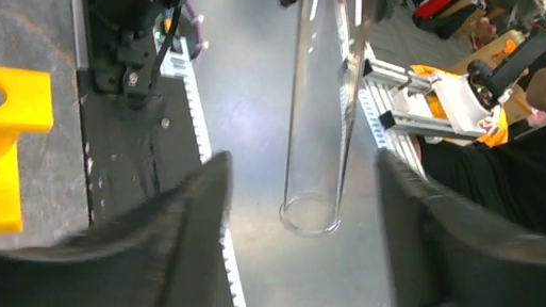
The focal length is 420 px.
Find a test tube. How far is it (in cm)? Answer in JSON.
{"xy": [333, 25], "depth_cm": 10.6}
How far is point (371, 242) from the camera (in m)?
0.565
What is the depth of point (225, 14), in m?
0.590
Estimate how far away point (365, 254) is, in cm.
54.3
